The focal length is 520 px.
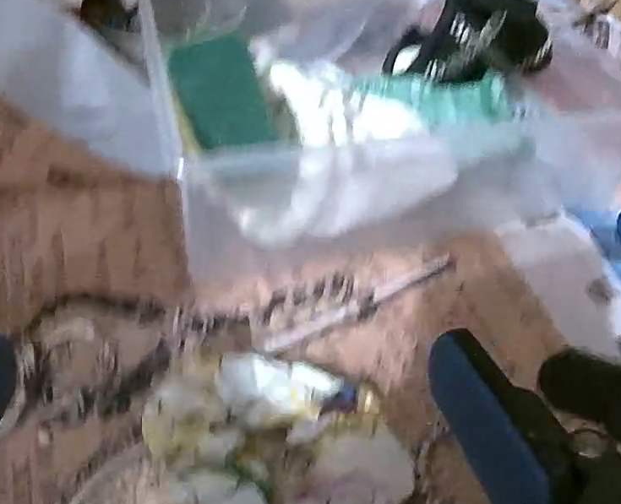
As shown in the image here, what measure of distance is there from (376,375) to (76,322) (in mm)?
119

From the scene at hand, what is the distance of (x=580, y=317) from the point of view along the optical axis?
22.3 centimetres

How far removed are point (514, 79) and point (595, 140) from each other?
68 millimetres

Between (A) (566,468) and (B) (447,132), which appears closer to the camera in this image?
(A) (566,468)

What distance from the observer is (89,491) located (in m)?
0.15

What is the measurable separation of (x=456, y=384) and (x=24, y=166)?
0.20m

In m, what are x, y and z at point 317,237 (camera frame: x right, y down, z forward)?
(0.003, -0.006, 0.209)

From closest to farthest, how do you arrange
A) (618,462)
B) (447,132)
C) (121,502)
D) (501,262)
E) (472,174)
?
(618,462) → (121,502) → (447,132) → (472,174) → (501,262)

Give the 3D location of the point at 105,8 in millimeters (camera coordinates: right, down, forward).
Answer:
(-122, -148, 271)

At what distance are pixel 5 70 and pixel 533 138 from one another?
0.24m

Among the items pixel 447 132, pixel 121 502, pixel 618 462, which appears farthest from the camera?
pixel 447 132

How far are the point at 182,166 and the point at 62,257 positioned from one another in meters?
0.09

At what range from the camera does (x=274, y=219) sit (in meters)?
0.19

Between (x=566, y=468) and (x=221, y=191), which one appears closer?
(x=566, y=468)

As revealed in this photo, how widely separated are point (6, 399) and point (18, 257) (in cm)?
13.3

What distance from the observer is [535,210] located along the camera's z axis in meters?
0.26

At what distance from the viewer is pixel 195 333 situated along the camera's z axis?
0.640 ft

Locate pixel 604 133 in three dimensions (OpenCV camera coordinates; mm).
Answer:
(146, -51, 219)

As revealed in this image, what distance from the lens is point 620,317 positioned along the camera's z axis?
0.23m

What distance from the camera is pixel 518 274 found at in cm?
23.5

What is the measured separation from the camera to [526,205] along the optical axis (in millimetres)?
248

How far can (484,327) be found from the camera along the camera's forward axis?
0.21 meters

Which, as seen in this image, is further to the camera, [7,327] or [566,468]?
[7,327]
